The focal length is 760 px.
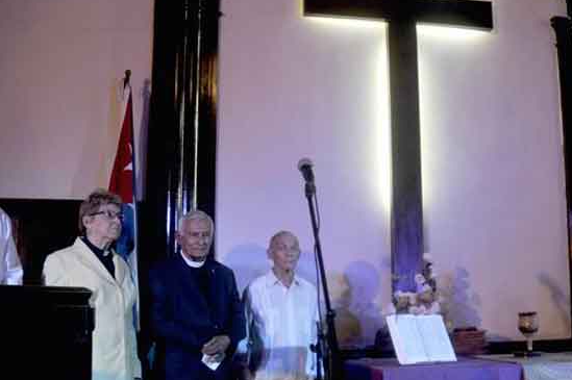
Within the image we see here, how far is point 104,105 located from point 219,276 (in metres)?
1.56

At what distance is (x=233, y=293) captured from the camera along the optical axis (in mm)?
3874

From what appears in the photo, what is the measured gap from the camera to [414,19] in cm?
531

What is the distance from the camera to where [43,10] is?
4815mm

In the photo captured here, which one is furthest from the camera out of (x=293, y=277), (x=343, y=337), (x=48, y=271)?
(x=343, y=337)

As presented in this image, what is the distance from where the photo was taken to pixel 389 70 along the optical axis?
5.23 m

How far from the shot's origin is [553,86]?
18.1 ft

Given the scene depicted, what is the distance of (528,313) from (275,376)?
130cm

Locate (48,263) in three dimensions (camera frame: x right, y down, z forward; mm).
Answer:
(-1045, 325, 3427)

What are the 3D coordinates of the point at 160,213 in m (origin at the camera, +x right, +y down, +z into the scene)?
(-0.75, 0.14, 4.67)

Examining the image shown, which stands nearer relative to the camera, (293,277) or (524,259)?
(293,277)

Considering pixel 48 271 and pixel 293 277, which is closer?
pixel 48 271

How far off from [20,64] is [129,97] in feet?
2.40

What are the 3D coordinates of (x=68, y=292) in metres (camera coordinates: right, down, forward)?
(-0.59, 0.28, 2.11)

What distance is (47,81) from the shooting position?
4752 millimetres

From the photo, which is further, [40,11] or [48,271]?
[40,11]

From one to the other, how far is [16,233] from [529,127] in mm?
3503

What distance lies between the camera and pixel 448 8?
211 inches

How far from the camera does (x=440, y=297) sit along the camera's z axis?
14.6ft

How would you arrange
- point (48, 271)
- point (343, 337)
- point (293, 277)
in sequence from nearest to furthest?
point (48, 271) < point (293, 277) < point (343, 337)

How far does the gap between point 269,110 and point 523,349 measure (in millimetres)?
2374

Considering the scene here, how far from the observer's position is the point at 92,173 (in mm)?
4716

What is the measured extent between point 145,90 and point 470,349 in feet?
8.24
